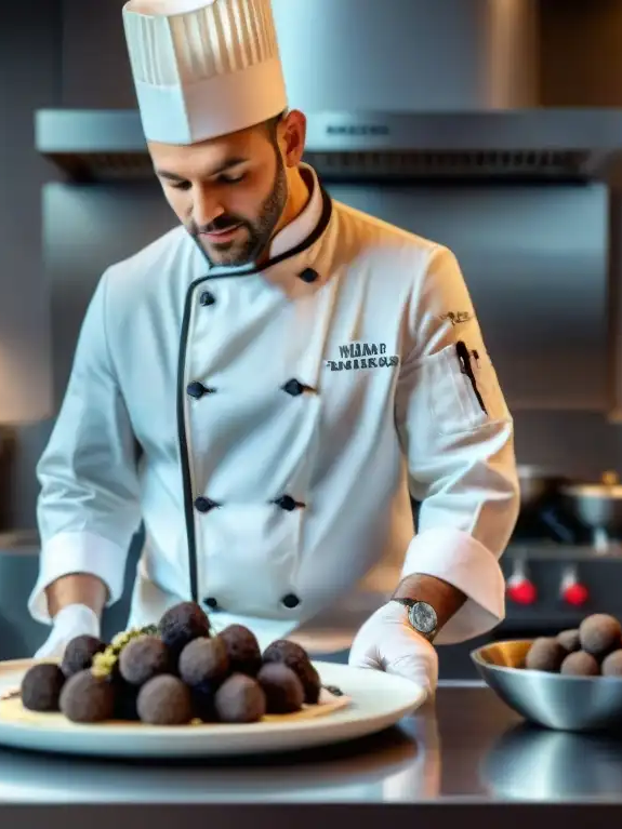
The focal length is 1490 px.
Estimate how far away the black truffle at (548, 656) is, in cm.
151.1
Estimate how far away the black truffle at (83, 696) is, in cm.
132.2
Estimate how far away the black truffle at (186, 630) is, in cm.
137.1
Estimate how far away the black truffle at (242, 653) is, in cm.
138.3
